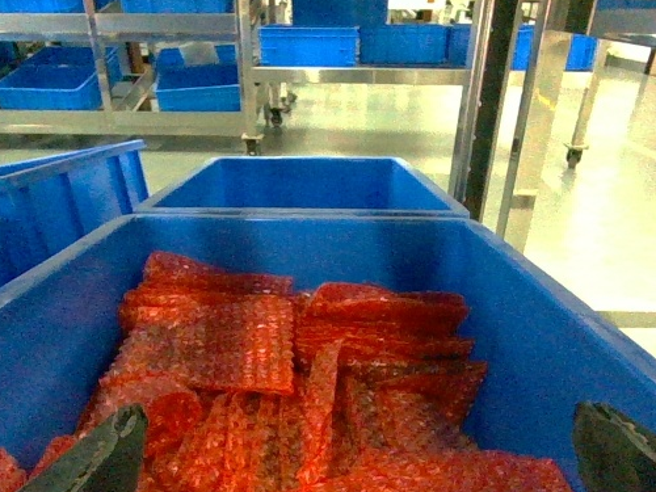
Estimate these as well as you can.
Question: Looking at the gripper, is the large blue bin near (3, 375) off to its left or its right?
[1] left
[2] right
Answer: 1

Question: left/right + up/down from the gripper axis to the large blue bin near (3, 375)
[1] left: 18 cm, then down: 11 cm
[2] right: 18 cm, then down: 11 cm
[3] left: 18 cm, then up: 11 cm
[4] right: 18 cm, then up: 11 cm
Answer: 1

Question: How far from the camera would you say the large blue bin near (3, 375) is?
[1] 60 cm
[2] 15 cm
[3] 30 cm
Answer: 3

